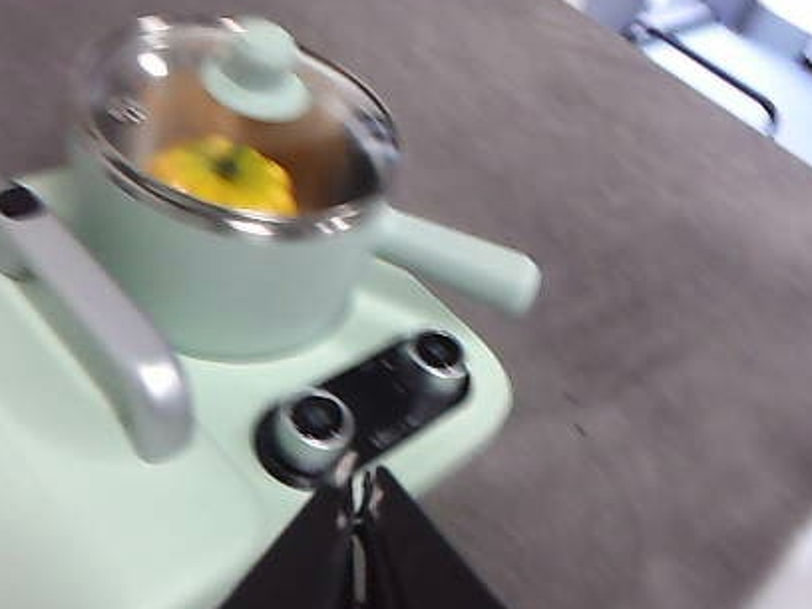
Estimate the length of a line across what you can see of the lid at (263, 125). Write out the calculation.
Physical size: about 15.4 cm
Edge pixels: (83, 122), (393, 128)
Size in pixels = sqrt((393 - 83)^2 + (128 - 122)^2) = 310 px
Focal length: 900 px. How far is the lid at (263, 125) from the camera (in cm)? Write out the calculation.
Distance = focal length * physical size / size in pixels = 900 * 15.4 / 310 = 44.7 cm
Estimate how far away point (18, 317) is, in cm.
38.0
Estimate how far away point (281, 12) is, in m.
0.830
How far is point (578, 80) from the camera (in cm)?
90.3
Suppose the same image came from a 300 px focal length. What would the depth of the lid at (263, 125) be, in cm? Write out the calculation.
Distance = focal length * physical size / size in pixels = 300 * 15.4 / 310 = 14.9 cm
